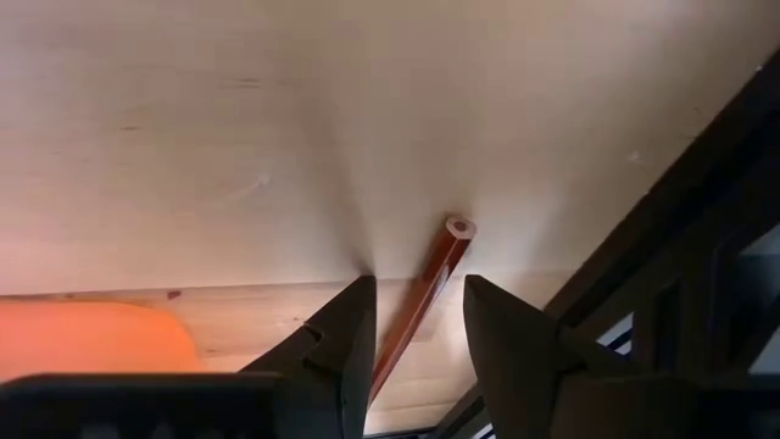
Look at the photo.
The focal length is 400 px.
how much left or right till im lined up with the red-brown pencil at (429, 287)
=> right 2 mm
